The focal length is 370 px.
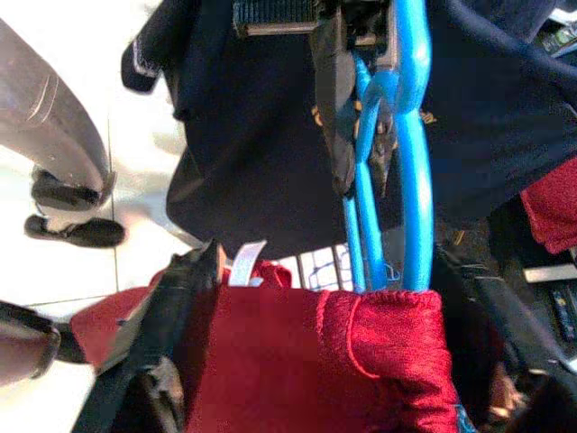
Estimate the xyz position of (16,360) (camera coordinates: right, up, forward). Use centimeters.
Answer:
(-33.0, -18.2, 43.5)

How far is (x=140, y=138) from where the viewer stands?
2.813 ft

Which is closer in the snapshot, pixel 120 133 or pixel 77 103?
pixel 77 103

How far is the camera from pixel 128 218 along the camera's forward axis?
81.2 centimetres

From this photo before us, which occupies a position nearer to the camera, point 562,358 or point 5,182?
point 562,358

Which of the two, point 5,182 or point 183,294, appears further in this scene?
point 5,182

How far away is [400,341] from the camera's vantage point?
0.073m

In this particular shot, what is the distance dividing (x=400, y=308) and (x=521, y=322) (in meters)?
0.022

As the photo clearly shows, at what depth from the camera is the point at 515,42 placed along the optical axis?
27.8cm

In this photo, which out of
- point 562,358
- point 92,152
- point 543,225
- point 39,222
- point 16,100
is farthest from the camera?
point 543,225

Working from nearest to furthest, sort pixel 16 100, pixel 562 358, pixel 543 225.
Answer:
pixel 562 358 → pixel 16 100 → pixel 543 225

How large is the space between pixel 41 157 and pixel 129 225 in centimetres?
43.4

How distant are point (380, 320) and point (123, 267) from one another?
81.5 cm

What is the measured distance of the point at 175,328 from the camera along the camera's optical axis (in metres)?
0.071

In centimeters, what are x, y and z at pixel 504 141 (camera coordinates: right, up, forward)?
(20.9, 6.7, 35.2)

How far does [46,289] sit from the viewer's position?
0.722 m

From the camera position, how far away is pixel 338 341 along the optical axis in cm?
8.2

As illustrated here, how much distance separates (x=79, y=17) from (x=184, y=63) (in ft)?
2.365

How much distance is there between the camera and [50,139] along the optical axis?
0.372m

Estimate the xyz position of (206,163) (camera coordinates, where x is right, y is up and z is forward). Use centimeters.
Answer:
(-12.3, 6.9, 53.6)

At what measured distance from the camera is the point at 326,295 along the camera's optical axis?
3.50 inches
